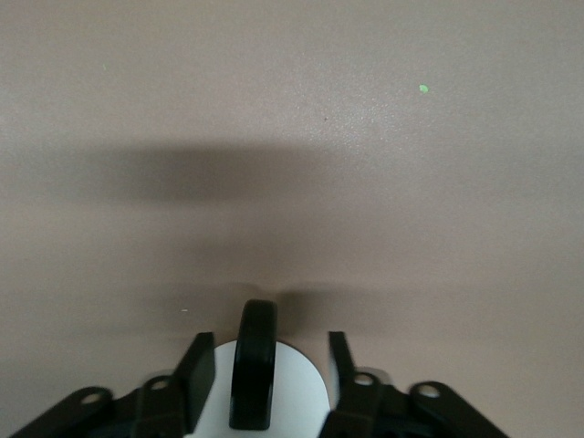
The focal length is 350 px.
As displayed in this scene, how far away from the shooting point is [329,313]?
0.206 meters

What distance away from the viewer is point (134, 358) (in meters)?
0.210

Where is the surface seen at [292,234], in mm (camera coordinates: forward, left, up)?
(195, 1, -8)

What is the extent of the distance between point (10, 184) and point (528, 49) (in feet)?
0.917

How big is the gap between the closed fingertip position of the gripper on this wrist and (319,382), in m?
0.064

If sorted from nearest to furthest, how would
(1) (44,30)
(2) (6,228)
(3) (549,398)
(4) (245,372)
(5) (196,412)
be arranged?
(5) (196,412)
(4) (245,372)
(1) (44,30)
(2) (6,228)
(3) (549,398)

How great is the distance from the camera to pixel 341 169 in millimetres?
189

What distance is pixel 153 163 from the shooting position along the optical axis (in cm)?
18.6

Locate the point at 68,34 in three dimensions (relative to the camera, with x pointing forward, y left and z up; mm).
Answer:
(173, 111, 92)

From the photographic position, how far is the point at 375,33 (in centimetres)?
17.5

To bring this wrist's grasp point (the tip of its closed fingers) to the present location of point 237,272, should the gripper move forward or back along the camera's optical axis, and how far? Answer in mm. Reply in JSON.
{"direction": "forward", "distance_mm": 36}

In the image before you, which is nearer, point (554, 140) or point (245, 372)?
point (245, 372)

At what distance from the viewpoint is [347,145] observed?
0.610ft

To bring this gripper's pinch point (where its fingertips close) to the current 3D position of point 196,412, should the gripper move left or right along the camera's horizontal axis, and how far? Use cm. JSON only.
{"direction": "left", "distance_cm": 2.5}

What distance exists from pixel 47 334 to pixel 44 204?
7.8 cm

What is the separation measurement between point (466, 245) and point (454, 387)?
0.301 feet

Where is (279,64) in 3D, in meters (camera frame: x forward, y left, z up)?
(0.177, 0.007, 0.079)

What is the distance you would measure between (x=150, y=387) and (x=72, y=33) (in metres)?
0.170

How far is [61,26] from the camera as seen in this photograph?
172 mm

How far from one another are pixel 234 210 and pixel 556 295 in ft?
0.634

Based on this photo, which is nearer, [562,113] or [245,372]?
[245,372]

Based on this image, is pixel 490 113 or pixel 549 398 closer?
pixel 490 113

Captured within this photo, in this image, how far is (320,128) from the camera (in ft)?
0.603

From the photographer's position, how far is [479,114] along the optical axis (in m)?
0.184

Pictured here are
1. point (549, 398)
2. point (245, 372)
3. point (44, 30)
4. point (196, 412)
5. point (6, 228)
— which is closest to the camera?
point (196, 412)

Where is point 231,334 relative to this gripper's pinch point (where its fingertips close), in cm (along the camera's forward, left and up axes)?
(4.4, 2.6, -0.7)

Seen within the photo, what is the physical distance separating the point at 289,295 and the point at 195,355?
0.077 m
